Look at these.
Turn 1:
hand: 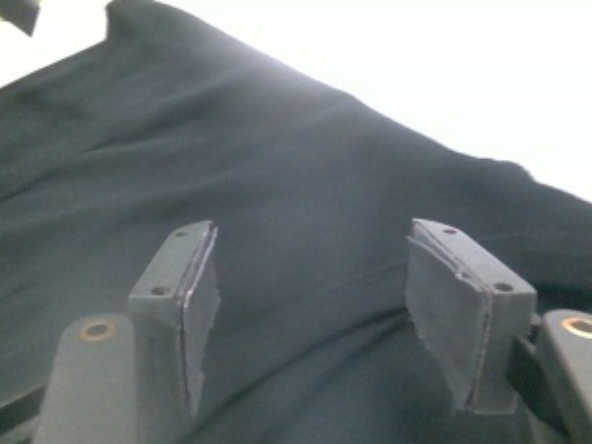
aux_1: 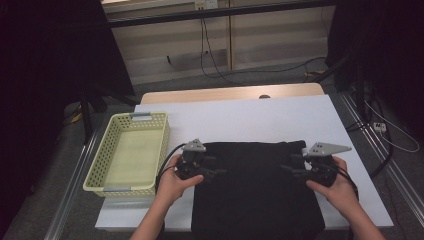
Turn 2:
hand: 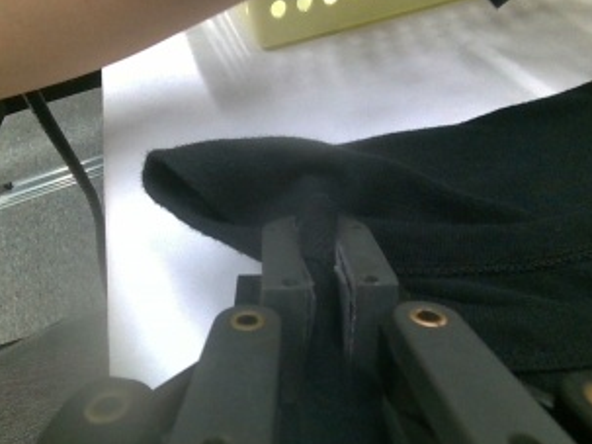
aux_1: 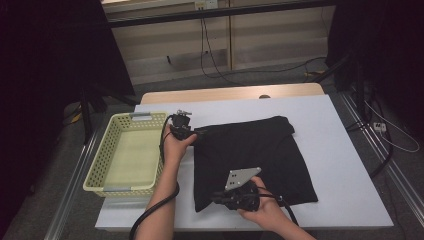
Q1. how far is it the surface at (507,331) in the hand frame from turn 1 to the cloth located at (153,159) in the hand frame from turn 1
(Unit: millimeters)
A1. Just about 214mm.

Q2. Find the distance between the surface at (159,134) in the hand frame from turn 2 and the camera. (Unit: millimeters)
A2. Somewhere near 211mm.

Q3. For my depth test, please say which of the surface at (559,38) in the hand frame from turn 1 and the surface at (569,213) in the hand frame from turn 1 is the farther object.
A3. the surface at (559,38) in the hand frame from turn 1

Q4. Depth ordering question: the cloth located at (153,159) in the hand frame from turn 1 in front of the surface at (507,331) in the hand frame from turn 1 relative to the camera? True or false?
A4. false

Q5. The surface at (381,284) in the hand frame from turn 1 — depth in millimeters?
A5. It's roughly 178mm from the lens.

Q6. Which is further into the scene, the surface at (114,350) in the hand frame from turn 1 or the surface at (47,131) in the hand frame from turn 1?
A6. The more distant is the surface at (47,131) in the hand frame from turn 1.

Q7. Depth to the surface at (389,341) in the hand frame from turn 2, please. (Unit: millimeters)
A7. Around 74mm.

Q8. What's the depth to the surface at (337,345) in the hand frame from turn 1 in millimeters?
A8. 163mm or so.

